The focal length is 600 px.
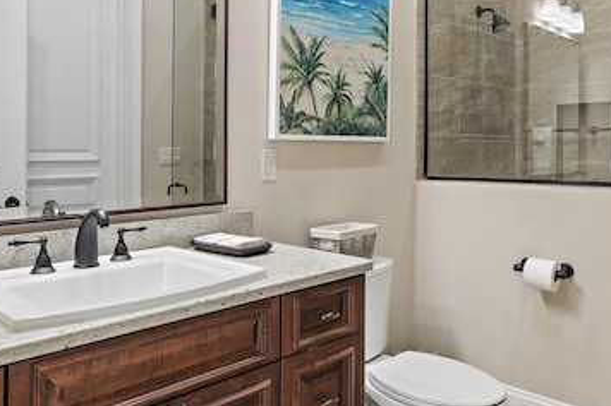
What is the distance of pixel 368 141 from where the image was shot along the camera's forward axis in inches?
98.5

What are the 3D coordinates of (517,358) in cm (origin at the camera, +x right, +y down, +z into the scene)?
(87, 63, 251)

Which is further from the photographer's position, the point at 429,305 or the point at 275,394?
the point at 429,305

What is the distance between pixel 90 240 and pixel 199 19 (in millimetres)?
811

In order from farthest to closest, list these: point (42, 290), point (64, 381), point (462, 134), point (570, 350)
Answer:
1. point (462, 134)
2. point (570, 350)
3. point (42, 290)
4. point (64, 381)

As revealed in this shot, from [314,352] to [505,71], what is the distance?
1.84 meters

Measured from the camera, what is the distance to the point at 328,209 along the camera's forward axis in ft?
7.79

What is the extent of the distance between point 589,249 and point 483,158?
0.63 meters

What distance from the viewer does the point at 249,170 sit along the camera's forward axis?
2.08 m

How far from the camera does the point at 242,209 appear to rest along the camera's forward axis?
206cm

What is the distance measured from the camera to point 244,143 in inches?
81.1

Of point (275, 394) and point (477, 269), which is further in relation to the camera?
point (477, 269)

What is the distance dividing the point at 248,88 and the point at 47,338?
1.23 m

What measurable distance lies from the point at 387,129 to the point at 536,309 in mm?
953

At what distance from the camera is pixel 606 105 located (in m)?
2.44

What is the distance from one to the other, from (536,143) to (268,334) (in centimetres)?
175

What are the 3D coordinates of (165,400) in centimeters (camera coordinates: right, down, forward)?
(-28, 38, 121)

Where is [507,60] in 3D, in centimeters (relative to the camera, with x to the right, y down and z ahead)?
(95, -67, 276)

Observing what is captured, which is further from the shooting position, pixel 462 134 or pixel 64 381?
pixel 462 134

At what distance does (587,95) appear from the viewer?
99.1 inches

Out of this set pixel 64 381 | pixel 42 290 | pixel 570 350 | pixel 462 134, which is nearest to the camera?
pixel 64 381

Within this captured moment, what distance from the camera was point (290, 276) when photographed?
4.83ft

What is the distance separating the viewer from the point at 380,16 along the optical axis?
252 cm
